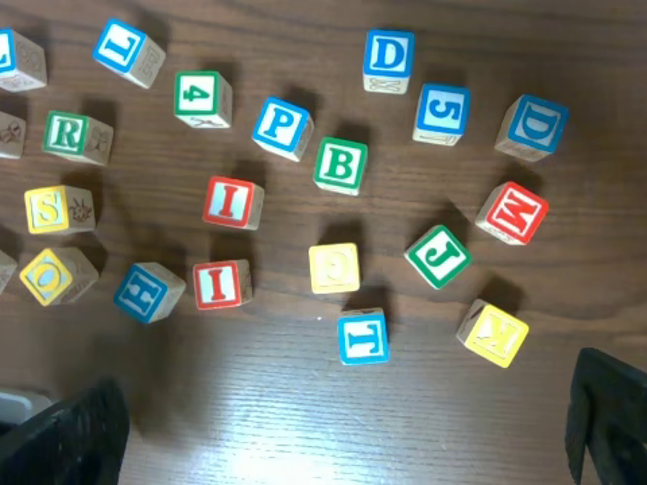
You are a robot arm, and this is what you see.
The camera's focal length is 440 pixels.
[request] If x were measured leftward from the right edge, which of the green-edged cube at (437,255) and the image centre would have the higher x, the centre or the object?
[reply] the centre
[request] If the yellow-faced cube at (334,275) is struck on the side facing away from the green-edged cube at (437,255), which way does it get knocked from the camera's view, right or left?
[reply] right
